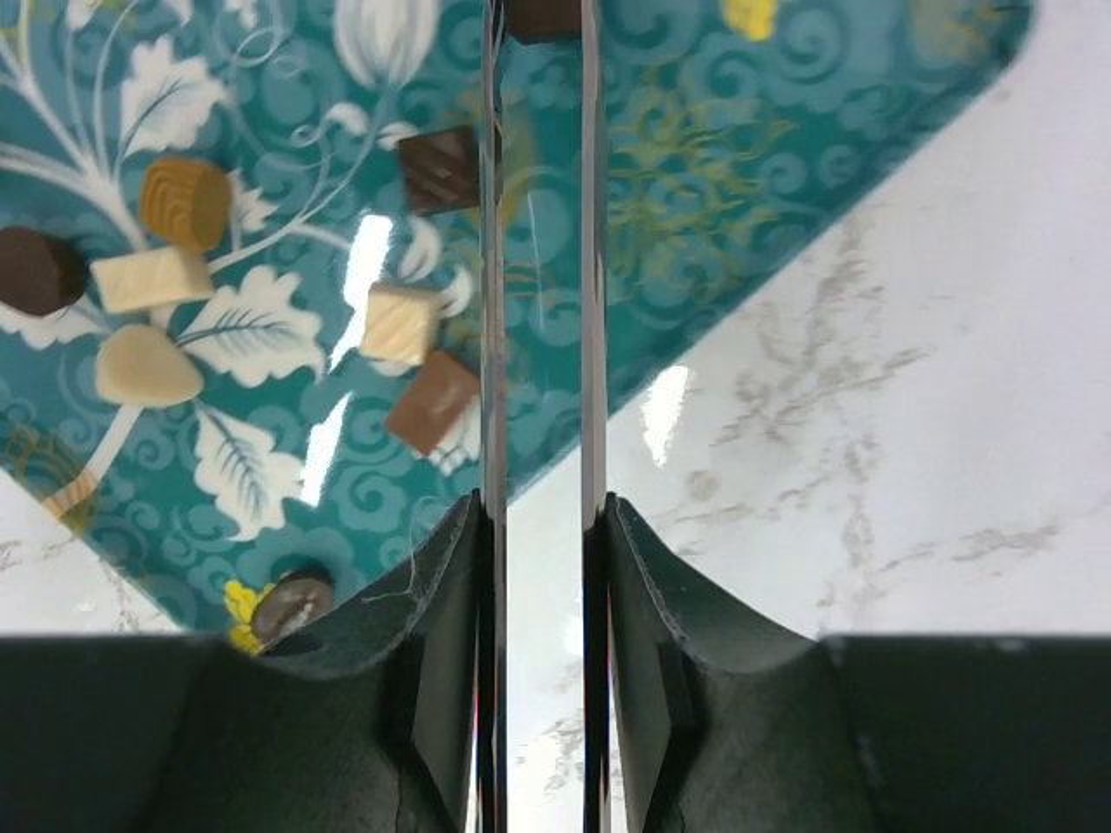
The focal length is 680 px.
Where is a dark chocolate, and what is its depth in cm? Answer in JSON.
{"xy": [44, 273], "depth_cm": 23.3}
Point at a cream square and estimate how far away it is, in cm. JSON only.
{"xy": [403, 316], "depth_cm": 23.6}
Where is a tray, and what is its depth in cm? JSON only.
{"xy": [754, 122], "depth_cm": 22.8}
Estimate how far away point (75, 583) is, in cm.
29.1
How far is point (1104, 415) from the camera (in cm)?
25.1
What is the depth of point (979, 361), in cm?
24.9
